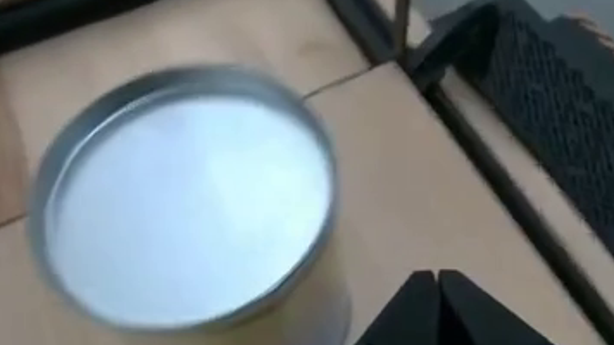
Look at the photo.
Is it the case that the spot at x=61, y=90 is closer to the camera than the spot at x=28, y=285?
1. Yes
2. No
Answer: 2
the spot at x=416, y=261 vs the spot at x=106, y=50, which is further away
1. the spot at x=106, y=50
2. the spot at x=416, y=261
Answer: 1
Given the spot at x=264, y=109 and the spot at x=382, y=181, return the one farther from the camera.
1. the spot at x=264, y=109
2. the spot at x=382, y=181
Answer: 2
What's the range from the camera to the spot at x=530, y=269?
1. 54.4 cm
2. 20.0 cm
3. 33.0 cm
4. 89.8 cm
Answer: 2
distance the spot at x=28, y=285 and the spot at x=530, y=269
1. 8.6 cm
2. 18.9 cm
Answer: 2
